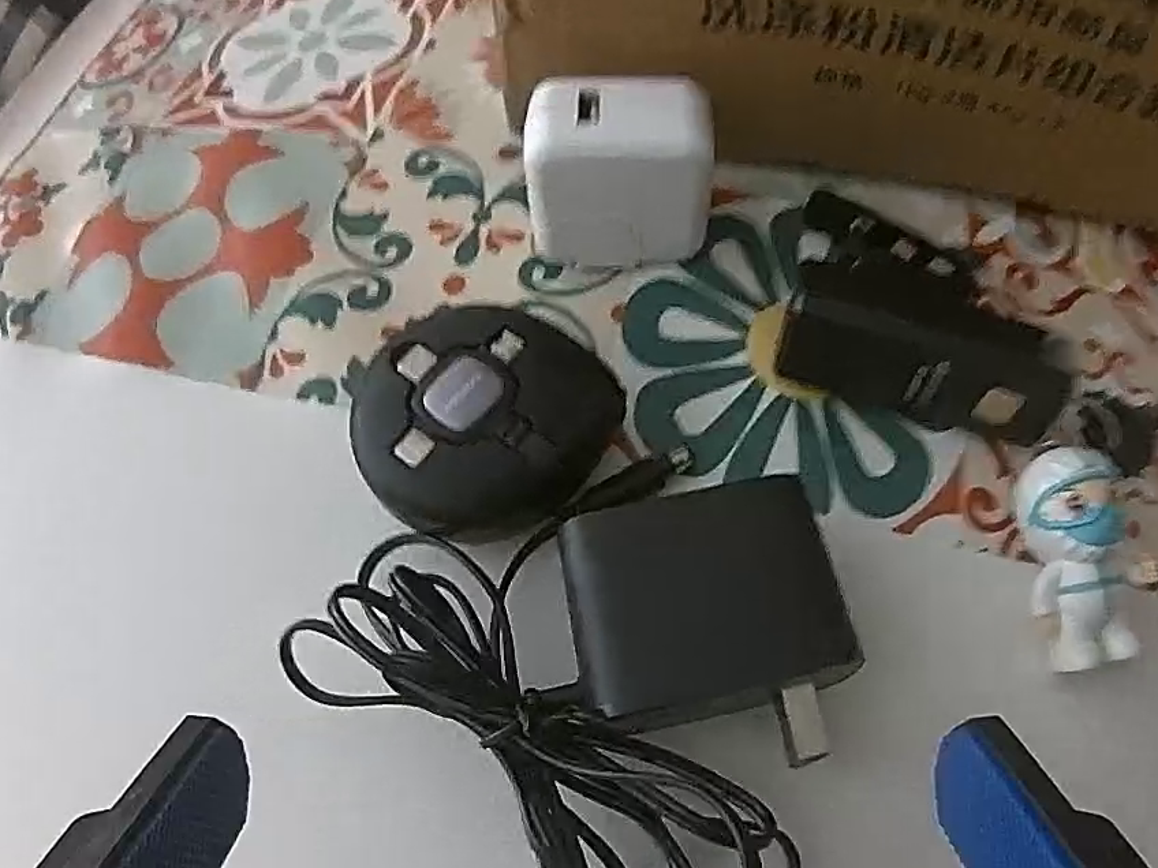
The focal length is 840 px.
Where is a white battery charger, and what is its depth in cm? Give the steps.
Pixel: (619, 152)
Edges: (525, 171), (712, 171)
Size in the image = 712 - 525 = 187 px
Physical size: about 4.4 cm
Depth = focal length * physical size / size in the image = 840 * 4.4 / 187 = 19.8 cm
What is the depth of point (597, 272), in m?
0.220
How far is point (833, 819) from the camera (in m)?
0.165
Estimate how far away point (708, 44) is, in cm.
19.1
